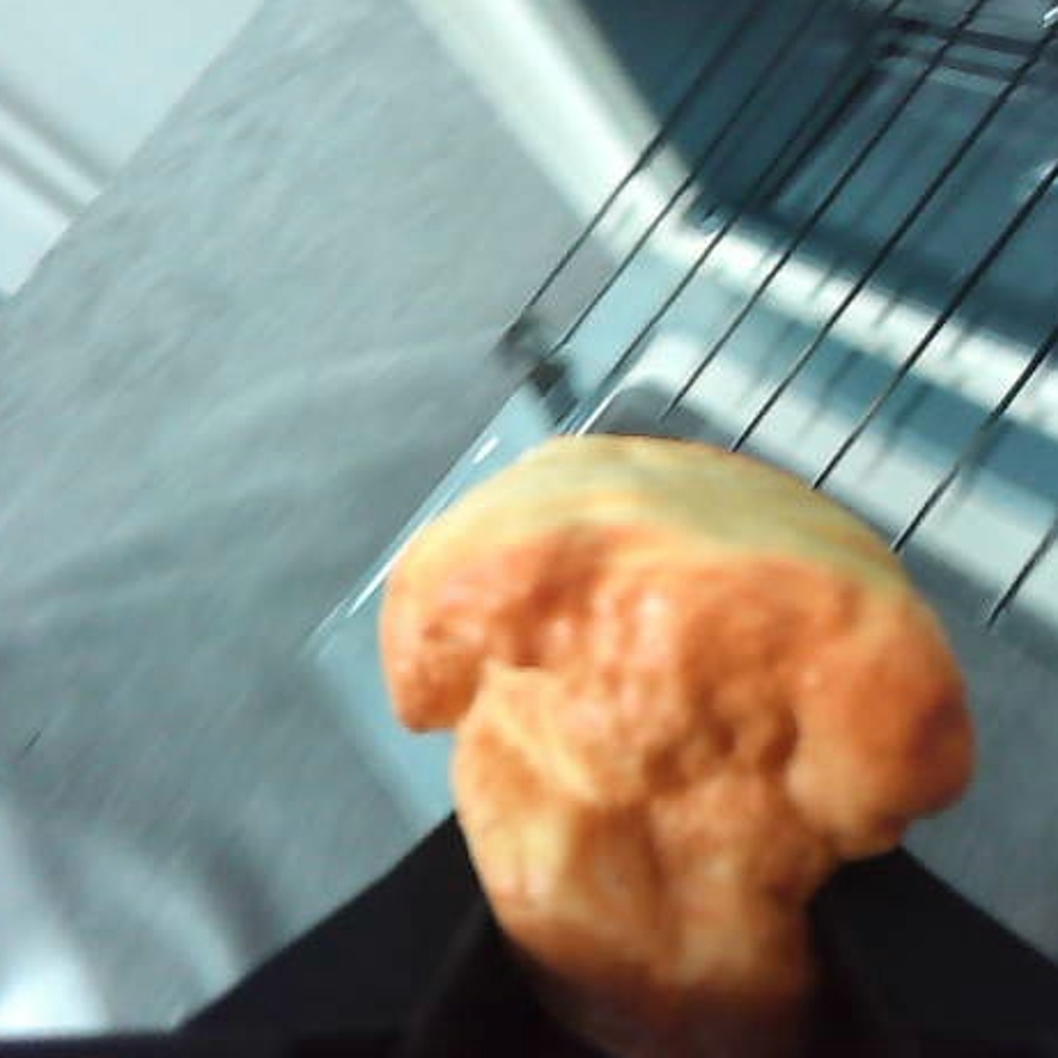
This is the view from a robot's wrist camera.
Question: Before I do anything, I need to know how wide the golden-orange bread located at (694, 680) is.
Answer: Looks like 0.041 m.

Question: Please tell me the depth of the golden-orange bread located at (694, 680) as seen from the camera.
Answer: Looks like 0.074 m.

